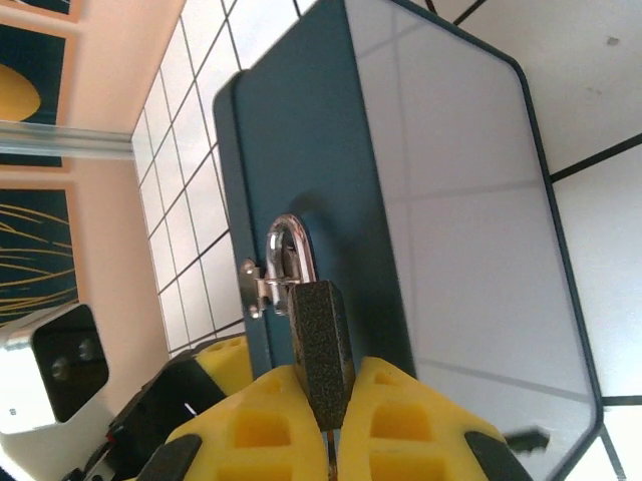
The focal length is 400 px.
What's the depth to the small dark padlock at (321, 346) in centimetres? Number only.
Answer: 7.8
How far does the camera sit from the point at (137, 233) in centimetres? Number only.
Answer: 74.3
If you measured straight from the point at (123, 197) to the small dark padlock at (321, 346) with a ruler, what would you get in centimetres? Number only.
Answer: 78.4
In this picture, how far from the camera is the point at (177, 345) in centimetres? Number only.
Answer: 61.8
